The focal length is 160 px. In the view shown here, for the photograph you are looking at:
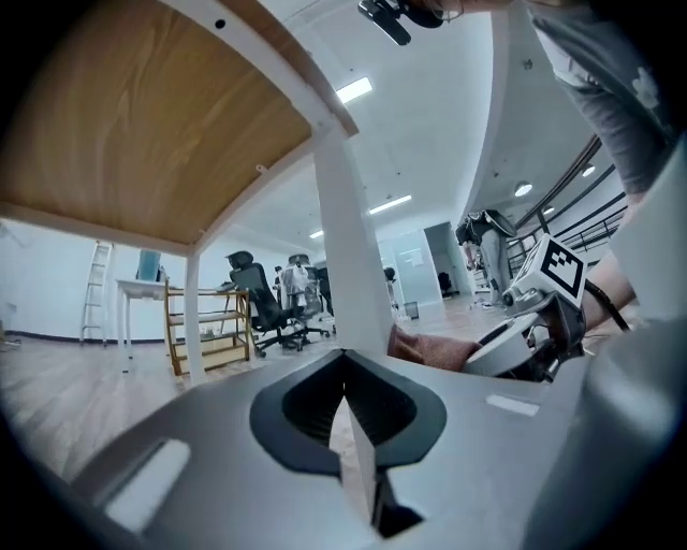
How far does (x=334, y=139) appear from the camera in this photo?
7.98 inches

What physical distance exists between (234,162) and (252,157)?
4.4 centimetres

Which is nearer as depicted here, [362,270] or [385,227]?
[362,270]

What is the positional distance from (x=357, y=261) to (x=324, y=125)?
0.228 meters

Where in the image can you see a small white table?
(146, 288)

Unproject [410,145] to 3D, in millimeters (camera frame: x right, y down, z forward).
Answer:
(1661, -3066, 3160)

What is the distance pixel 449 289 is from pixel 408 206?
310.1cm

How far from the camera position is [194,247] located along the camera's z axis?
0.531 metres

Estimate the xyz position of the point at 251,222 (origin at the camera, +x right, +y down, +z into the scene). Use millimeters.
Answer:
(-2594, -1420, 4216)

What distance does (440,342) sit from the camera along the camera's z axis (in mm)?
154

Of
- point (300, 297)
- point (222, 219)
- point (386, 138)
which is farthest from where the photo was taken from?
point (386, 138)

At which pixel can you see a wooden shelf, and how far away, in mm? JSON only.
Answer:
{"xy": [209, 328], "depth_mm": 1370}

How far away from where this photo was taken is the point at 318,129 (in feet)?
0.688

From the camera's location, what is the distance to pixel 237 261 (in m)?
1.387

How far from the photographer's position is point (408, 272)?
4714 millimetres

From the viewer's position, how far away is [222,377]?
85.2 centimetres

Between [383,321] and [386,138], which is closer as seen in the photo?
[383,321]

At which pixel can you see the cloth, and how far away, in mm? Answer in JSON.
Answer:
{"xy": [429, 350], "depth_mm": 151}

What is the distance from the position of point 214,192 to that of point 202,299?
3825mm

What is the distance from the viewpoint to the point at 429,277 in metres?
4.399

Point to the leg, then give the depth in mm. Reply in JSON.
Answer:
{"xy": [348, 247], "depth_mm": 171}
